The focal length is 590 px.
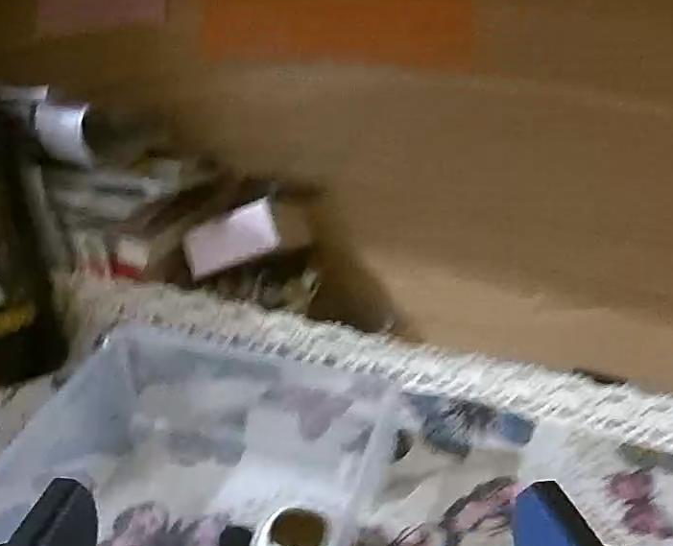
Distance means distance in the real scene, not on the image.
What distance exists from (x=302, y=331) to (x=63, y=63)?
33.9cm

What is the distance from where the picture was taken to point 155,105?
472mm

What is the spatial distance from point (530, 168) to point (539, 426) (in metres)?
0.174

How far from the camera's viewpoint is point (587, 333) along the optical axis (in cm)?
42.2

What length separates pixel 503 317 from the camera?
0.443m

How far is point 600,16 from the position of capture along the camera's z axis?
0.330 meters

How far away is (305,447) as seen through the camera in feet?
1.081

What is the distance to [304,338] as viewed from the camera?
15.43 inches

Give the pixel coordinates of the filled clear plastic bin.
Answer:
[163,466]

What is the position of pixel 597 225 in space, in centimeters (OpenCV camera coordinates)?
(18.4, -3.6, 39.0)

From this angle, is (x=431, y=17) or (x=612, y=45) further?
(x=431, y=17)

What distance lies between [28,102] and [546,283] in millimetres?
390

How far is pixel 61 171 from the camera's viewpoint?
407mm

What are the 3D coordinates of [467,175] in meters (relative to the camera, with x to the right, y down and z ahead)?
(0.092, -0.070, 0.411)

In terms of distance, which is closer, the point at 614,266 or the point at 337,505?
the point at 337,505

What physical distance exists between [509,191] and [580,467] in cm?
19.3

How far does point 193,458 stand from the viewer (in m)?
0.330

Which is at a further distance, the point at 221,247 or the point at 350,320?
the point at 350,320
